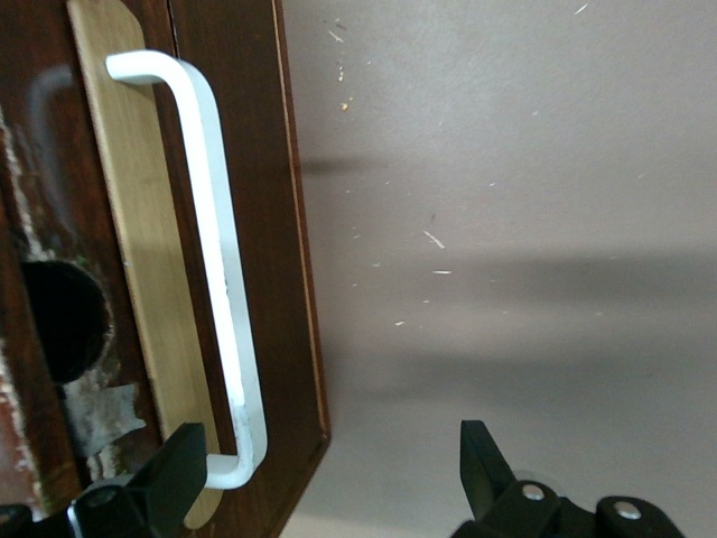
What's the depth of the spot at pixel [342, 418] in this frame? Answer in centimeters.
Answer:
34.3
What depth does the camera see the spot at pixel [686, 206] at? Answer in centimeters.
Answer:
24.2
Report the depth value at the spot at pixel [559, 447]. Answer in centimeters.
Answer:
29.9
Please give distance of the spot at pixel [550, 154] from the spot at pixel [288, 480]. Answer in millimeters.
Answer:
260
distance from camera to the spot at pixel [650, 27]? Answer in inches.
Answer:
8.9
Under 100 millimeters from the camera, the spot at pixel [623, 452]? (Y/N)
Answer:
N
